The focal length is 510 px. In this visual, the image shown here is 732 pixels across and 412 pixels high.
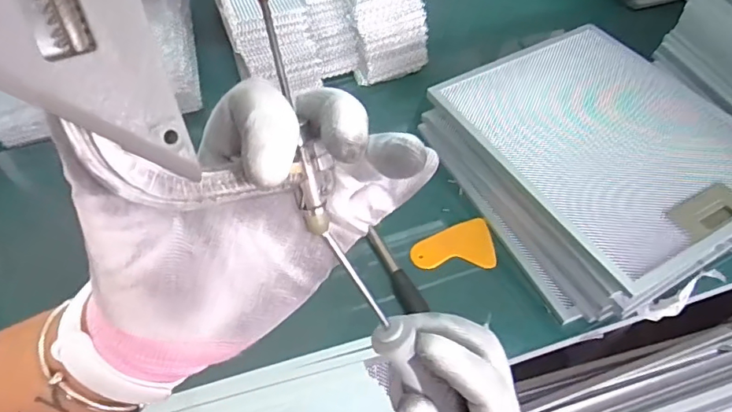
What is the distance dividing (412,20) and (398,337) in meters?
0.618

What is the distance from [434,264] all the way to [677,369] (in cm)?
35.4

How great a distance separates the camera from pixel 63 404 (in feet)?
0.773

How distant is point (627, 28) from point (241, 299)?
3.036 feet

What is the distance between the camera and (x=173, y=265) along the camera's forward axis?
197 mm

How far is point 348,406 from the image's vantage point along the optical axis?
14.84 inches

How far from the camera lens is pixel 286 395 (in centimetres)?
39.7

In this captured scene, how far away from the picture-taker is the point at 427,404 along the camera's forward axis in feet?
0.851

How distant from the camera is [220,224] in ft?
0.679

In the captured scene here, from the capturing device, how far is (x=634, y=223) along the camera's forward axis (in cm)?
52.5

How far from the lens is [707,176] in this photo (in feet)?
1.804

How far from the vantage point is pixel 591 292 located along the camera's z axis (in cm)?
52.6

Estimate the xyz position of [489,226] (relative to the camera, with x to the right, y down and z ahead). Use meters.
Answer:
(0.157, 0.025, 0.651)

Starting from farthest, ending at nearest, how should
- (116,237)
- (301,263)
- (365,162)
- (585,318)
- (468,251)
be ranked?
(468,251)
(585,318)
(301,263)
(365,162)
(116,237)

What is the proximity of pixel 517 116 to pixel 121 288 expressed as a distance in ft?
1.827

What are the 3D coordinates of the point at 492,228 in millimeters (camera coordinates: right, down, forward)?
(159, 28, 645)

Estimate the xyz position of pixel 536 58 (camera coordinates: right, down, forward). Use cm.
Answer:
(22.5, -19.4, 67.6)

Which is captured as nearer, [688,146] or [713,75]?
[688,146]

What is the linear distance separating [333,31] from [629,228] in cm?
49.5

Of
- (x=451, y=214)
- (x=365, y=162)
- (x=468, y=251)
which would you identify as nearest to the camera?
(x=365, y=162)

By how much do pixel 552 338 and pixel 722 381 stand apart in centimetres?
27.0

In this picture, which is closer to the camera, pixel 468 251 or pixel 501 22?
pixel 468 251
